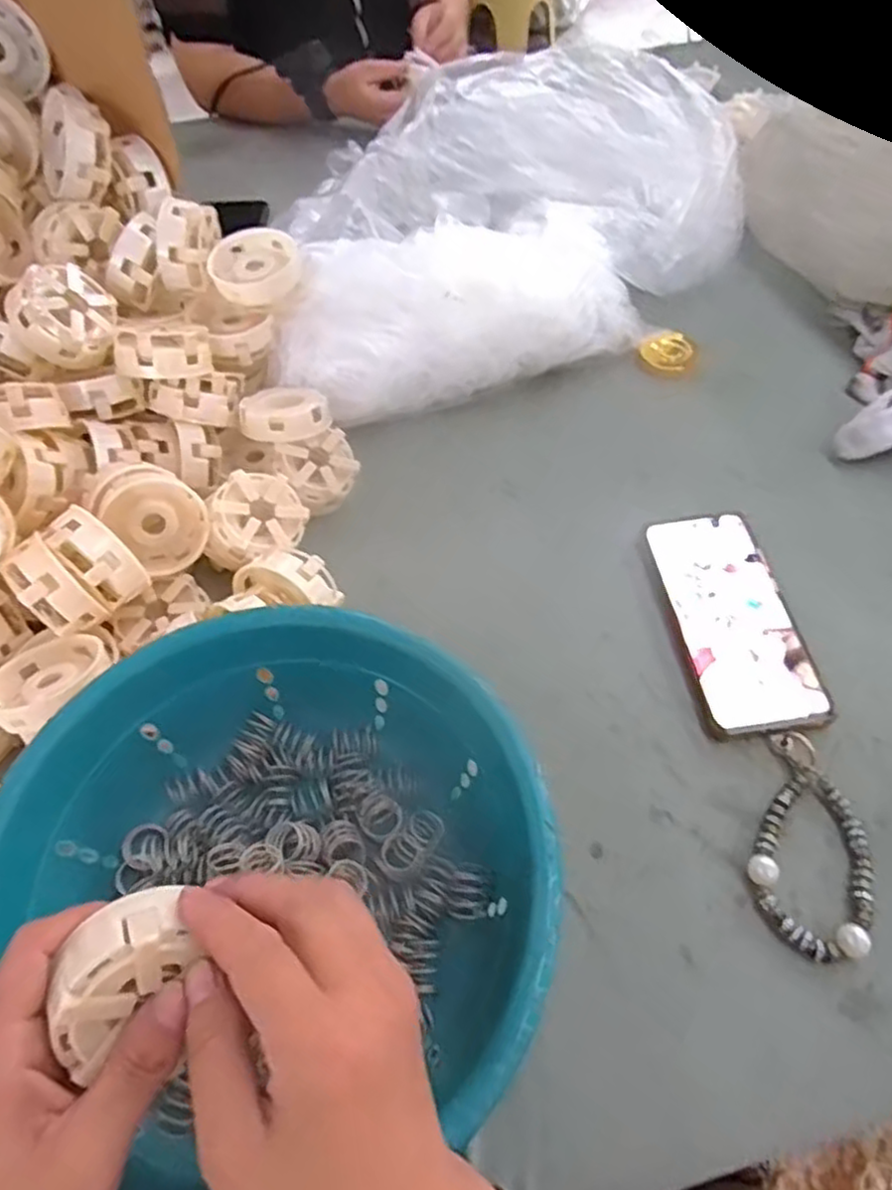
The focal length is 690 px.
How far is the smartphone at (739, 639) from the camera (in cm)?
46.6
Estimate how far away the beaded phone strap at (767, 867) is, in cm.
37.9
